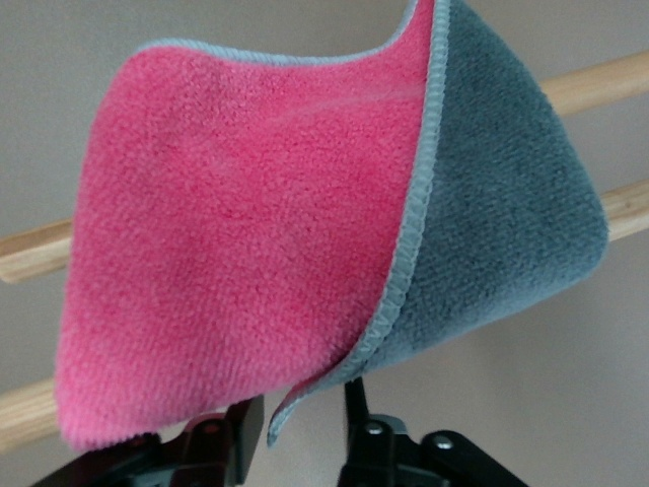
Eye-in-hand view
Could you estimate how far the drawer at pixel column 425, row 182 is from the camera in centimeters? Not in view.
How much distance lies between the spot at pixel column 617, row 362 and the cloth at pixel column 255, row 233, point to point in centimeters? 29.4
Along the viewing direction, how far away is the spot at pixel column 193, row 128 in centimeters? 11.2
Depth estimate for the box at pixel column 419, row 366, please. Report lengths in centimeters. Can't see any box.
